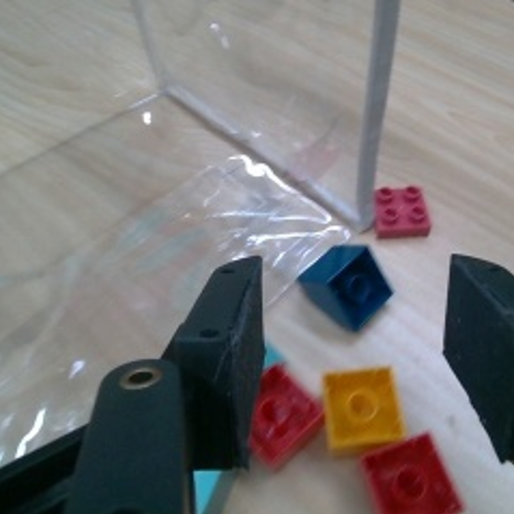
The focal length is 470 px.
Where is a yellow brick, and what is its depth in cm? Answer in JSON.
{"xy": [362, 407], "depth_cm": 20.1}
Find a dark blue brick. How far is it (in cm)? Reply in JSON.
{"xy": [349, 284], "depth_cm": 23.0}
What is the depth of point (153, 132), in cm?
32.6
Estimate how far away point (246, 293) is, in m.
0.090
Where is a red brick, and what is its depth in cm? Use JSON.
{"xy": [280, 413], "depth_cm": 20.0}
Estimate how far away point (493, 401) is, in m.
0.082
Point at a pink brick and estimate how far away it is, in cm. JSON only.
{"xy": [403, 211], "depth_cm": 27.8}
